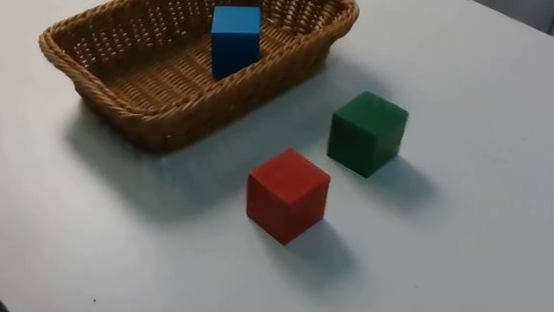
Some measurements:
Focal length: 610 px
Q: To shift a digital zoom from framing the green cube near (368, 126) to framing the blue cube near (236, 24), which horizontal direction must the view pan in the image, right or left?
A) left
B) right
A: A) left
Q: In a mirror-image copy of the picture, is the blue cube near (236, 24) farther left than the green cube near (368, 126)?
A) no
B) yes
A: A) no
